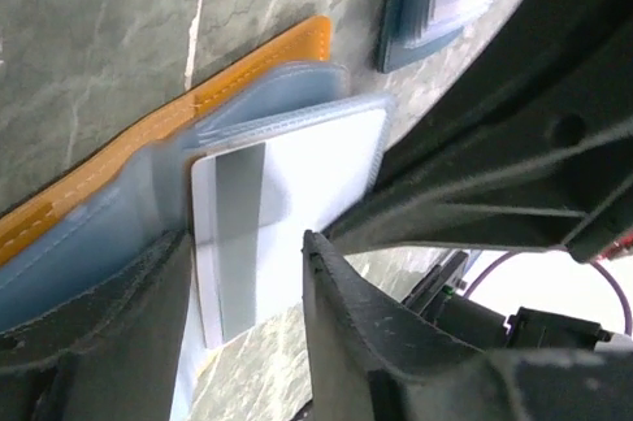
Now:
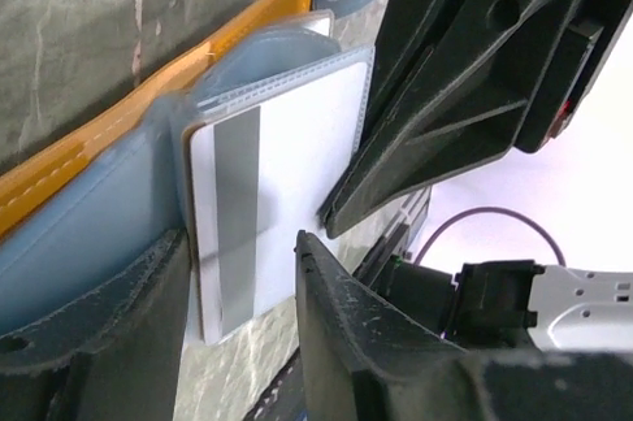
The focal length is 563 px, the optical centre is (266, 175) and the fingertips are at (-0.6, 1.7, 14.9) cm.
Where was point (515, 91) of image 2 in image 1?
[575, 201]
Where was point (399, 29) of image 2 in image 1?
[453, 107]
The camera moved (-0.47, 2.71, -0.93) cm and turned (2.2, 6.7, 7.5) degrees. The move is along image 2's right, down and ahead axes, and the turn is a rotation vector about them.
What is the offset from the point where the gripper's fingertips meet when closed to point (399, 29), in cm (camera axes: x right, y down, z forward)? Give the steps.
Same point in image 1: (453, 107)
Lens distortion: small
Without the rotation = (453, 107) rotated by (-2.2, -6.7, -7.5) degrees = (373, 112)
Parallax in y = 112 − 29 = 83 px
Pixels from centre = 112 − 175 = -63 px
Depth = (focal length × move down − pixels from centre × move ahead) ÷ parallax = (563 × 2.71 − (-63) × (-0.93)) ÷ 83 = (1525.73 − 58.59) ÷ 83 = 1467.14 ÷ 83 = 17.7 cm
Right of the camera = (x − centre x) × depth ÷ focal length = (399 − 266) × 17.7 ÷ 563 = 4.2 cm
Down from the camera = (y − centre y) × depth ÷ focal length = (29 − 175) × 17.7 ÷ 563 = -4.6 cm
From the fingertips = (right, down, depth) − fingertips = (4.2, -4.6, 17.7) − (-0.6, 1.7, 14.9) = (4.8, -6.3, 2.8) cm
If I closed now, would that point be between the fingertips? no
